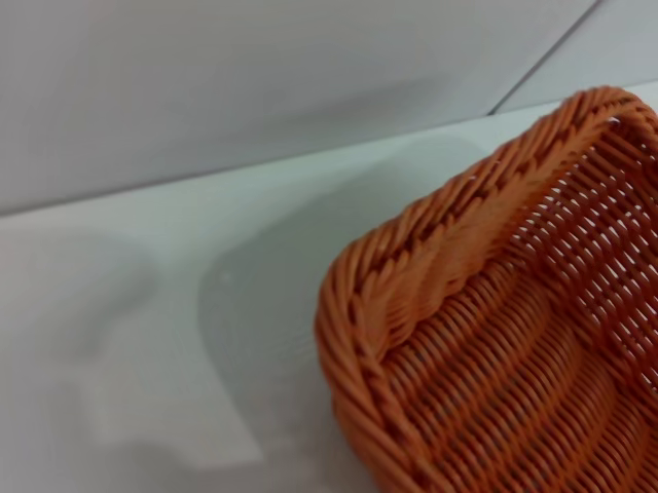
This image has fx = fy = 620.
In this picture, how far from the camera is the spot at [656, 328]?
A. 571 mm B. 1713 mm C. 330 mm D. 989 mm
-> C.
